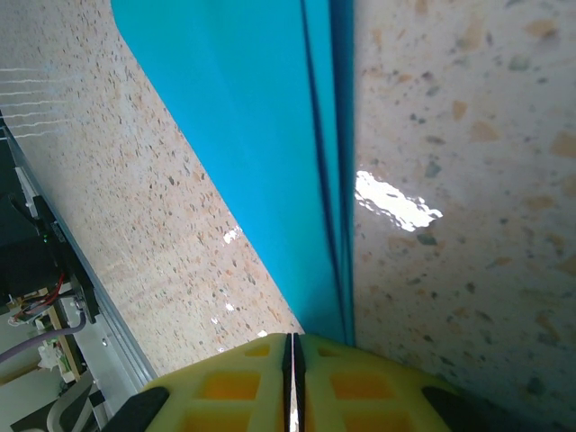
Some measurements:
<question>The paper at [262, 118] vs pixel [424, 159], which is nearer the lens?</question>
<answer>pixel [424, 159]</answer>
